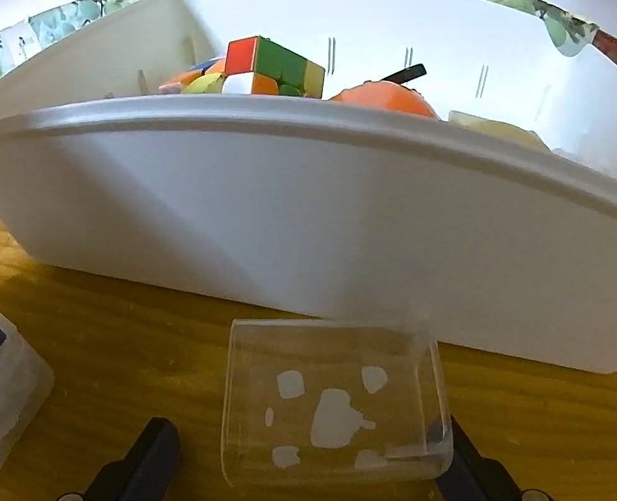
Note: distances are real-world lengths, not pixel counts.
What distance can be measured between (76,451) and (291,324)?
0.092 metres

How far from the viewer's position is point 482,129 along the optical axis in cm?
17.4

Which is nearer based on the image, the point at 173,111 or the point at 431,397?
the point at 173,111

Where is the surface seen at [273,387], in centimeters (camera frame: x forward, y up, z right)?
(12.3, -4.5, -1.2)

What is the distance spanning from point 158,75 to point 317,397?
0.255m

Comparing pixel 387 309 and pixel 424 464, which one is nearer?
pixel 424 464

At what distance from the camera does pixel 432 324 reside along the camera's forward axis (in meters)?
0.123

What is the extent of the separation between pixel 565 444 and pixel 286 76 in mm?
191

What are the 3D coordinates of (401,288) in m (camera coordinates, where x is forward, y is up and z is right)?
(0.111, -0.011, 0.027)

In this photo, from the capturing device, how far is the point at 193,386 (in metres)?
0.123

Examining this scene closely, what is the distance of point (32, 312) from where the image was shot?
0.144m

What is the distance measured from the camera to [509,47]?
23.4cm

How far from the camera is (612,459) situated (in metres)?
0.099

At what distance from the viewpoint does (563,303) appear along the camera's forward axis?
0.314ft

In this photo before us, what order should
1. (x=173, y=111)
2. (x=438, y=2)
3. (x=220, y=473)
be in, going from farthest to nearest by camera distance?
(x=438, y=2)
(x=220, y=473)
(x=173, y=111)

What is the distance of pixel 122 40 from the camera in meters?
0.210

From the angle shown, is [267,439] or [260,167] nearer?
[260,167]

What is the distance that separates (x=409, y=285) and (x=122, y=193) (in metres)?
0.088

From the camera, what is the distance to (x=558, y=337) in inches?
4.29

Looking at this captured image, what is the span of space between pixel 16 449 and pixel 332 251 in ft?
0.448

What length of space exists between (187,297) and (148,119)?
84 mm

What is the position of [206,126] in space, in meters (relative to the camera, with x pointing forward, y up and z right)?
(0.081, 0.028, -0.022)

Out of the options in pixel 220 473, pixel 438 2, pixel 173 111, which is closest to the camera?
pixel 173 111
